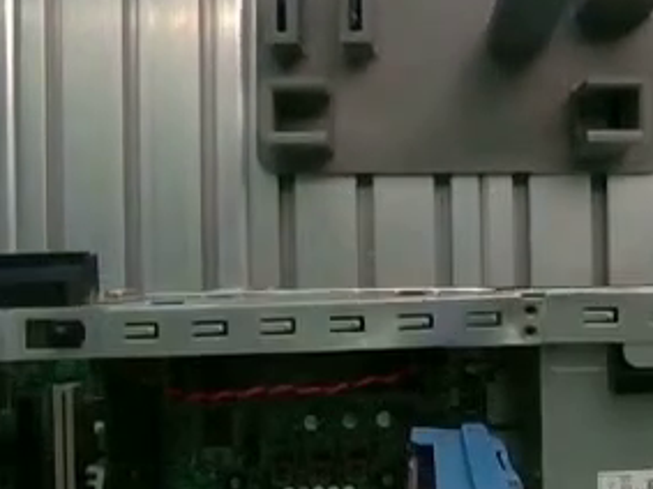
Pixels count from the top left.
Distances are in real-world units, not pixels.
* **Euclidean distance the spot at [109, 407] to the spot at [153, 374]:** 54 mm.
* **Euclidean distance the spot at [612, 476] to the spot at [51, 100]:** 336 mm.
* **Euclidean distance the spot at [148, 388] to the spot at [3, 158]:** 144 mm.
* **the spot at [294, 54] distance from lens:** 457 mm.
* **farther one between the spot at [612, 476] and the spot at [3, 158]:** The spot at [3, 158].
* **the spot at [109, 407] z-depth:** 394 mm.
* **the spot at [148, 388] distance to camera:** 442 mm.
